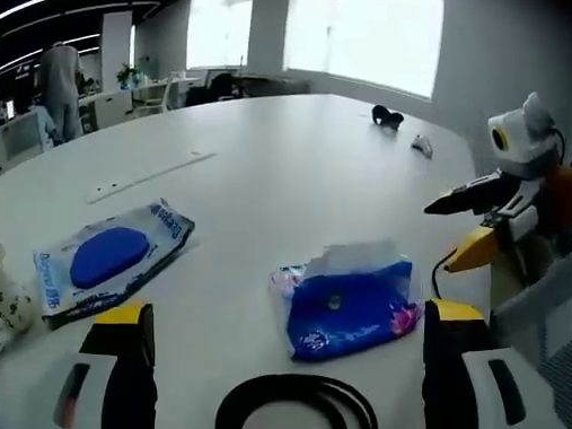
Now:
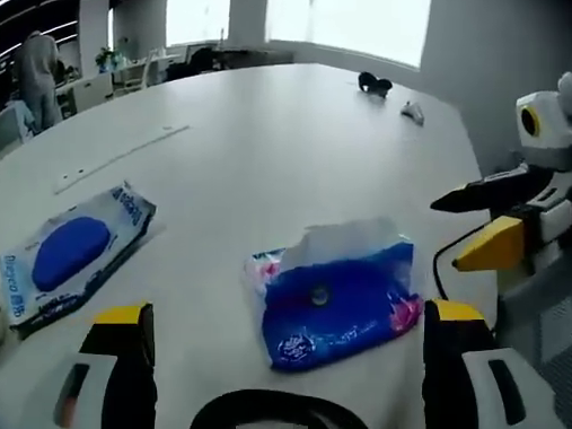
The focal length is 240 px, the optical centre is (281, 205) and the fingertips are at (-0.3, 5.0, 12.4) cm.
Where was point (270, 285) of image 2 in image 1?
[298, 287]
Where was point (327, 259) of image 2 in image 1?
[342, 271]
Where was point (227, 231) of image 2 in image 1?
[255, 248]
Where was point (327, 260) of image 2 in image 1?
[342, 272]
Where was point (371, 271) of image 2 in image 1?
[377, 283]
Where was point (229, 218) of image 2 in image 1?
[257, 237]
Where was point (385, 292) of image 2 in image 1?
[388, 303]
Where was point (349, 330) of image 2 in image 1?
[357, 330]
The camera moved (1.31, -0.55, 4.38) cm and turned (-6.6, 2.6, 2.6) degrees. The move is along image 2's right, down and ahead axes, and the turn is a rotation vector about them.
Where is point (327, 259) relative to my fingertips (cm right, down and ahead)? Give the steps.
Same point in image 1: (342, 271)
Lens distortion: too large to triangulate
Depth: about 16.4 cm
Right of the camera = (x - centre x) * depth / focal length = (327 - 281) * 16.4 / 240 = 3.1 cm
Down from the camera = (y - centre y) * depth / focal length = (259 - 205) * 16.4 / 240 = 3.7 cm
From the fingertips = (right, down, depth) - fingertips = (3.1, 3.7, 16.4) - (-0.3, 5.0, 12.4) = (3.4, -1.3, 4.0) cm
Would closing now pinch that exact spot? no
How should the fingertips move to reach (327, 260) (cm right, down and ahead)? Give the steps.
Same point in image 1: (342, 272)
Lens distortion: too large to triangulate
Depth: about 16.4 cm
Right of the camera: about 3.2 cm
Down from the camera: about 3.9 cm
From the fingertips = (right, down, depth) - fingertips = (3.2, 3.9, 16.4) - (-0.3, 5.0, 12.4) = (3.5, -1.1, 4.0) cm
Would closing now pinch that exact spot? no
